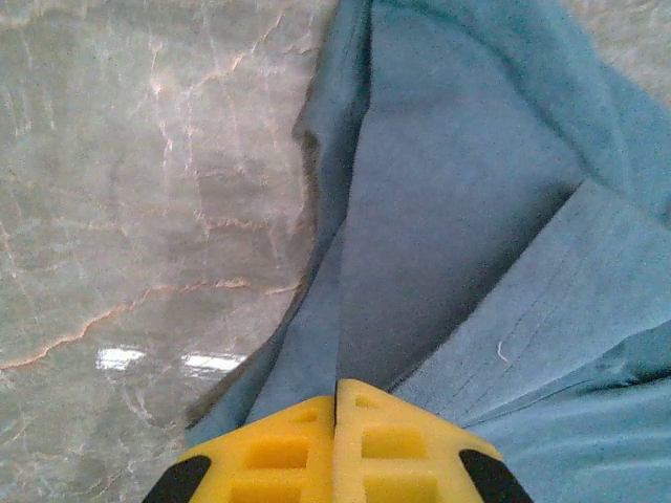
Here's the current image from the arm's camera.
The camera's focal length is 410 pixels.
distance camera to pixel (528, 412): 221 mm
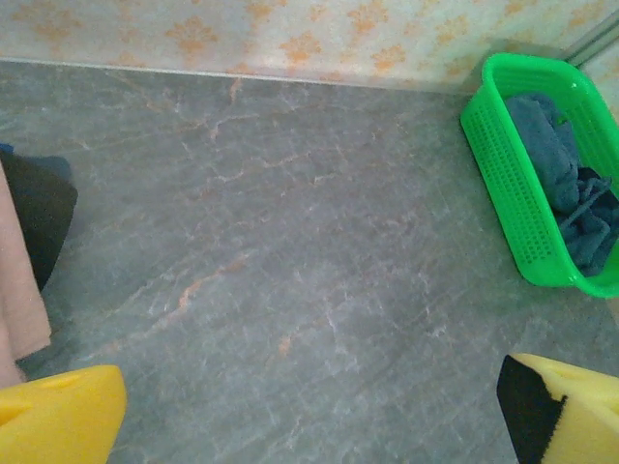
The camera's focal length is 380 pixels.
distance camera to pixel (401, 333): 455 mm
